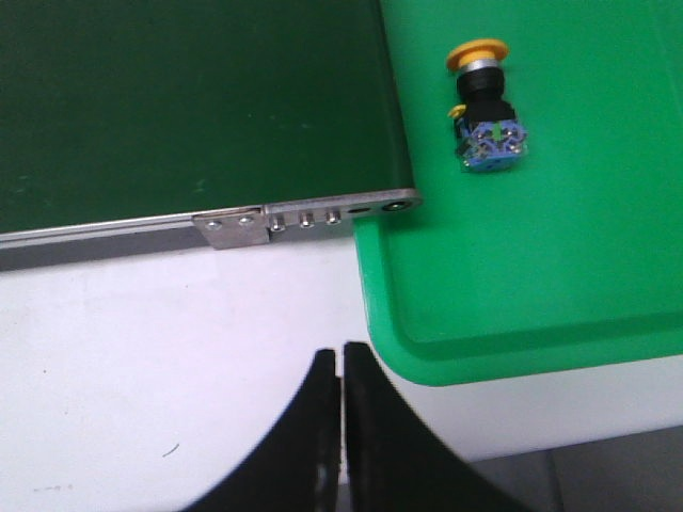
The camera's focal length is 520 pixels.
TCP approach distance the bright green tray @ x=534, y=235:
21.5 cm
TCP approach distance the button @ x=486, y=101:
23.0 cm
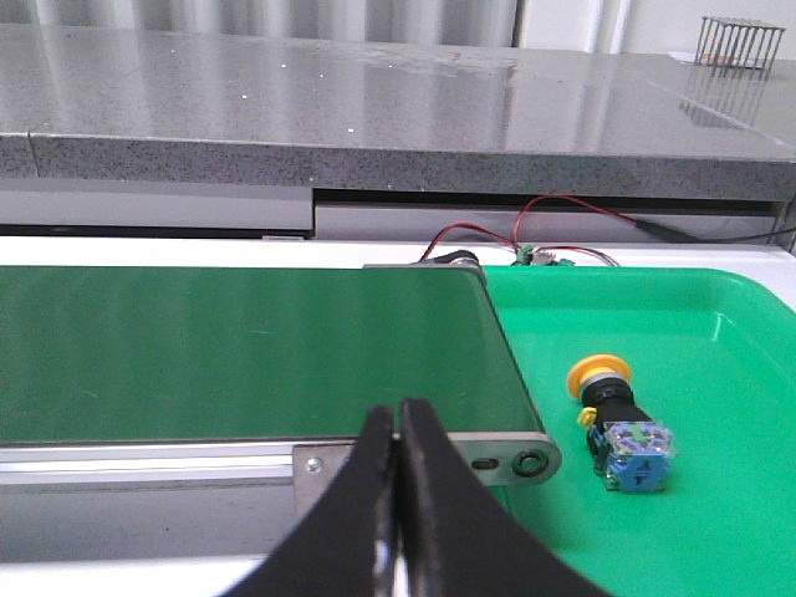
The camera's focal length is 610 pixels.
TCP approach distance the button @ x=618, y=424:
18.4 cm
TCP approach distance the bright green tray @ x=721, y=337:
32.1 cm
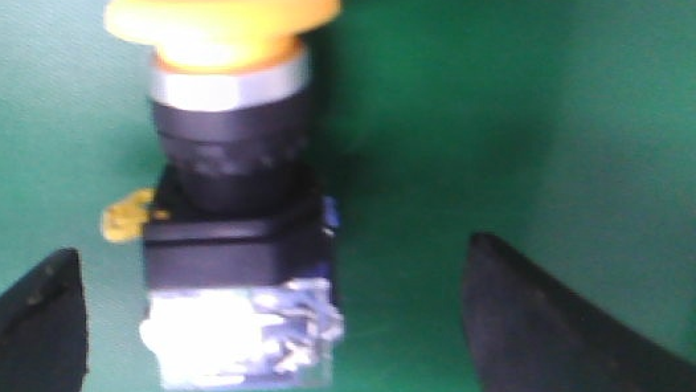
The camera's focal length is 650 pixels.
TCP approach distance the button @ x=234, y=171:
1.0 cm
